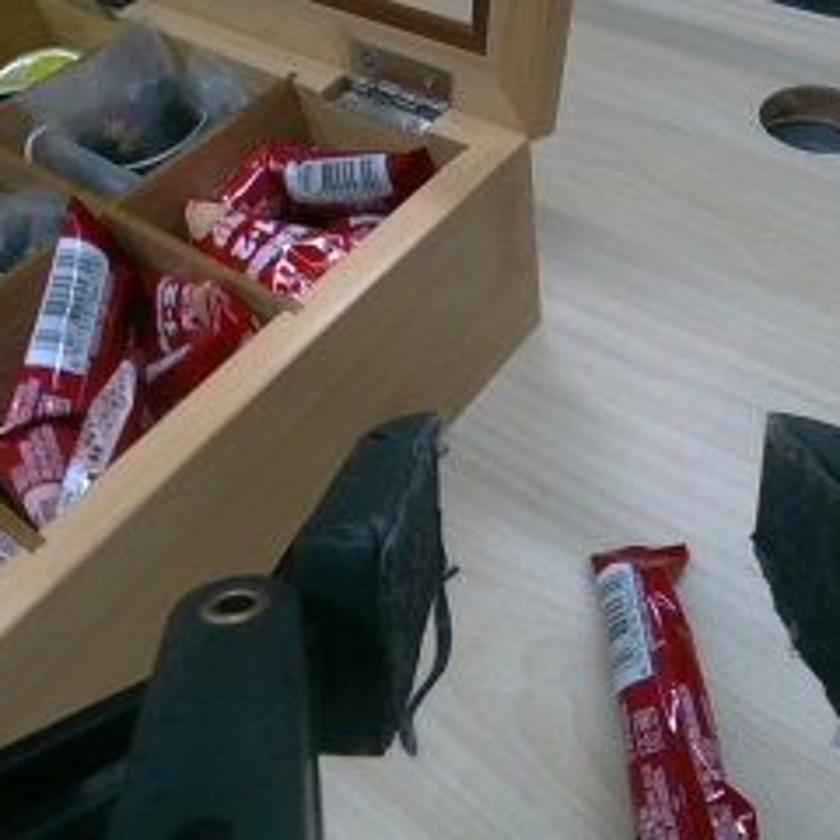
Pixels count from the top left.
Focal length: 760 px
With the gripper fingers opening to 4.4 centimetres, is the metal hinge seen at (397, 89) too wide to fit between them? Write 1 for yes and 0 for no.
0

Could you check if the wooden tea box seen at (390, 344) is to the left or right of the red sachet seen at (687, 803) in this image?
left

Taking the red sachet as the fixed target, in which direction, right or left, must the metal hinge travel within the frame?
right

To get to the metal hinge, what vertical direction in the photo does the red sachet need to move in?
up

